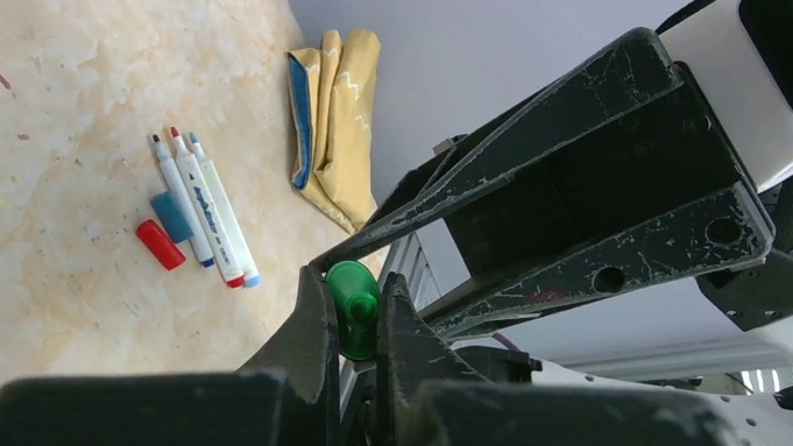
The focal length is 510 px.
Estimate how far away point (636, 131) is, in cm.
16.0
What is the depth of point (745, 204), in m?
0.14
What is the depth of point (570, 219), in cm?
17.5
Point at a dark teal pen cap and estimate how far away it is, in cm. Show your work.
Position in the image: (163, 203)
Edge pixels: (159, 195), (183, 240)
Size in pixels = sqrt((183 - 159)**2 + (240 - 195)**2) = 51 px
Real size ~ 3.0 cm
Distance = focal length * real size / size in pixels = 510 * 3.0 / 51 = 30.0 cm
